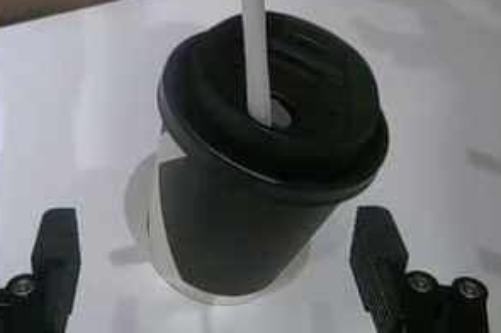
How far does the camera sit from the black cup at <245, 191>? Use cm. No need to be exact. 23
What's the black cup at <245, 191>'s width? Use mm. 80
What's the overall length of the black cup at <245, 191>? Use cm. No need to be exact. 12
